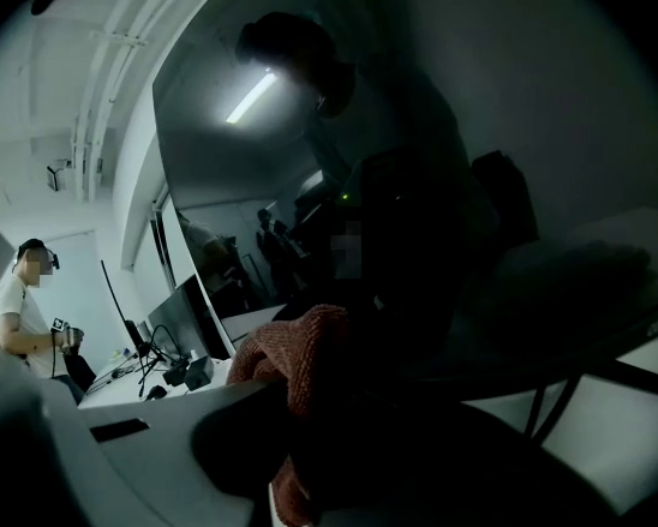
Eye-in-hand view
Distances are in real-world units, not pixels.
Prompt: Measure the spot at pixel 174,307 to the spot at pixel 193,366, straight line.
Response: 28.7 centimeters or so.

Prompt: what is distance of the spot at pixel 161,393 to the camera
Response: About 25.0 centimeters.

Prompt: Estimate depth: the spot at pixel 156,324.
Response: The camera is 66.2 centimeters from the spot at pixel 156,324.

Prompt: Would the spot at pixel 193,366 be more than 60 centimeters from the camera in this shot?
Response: no

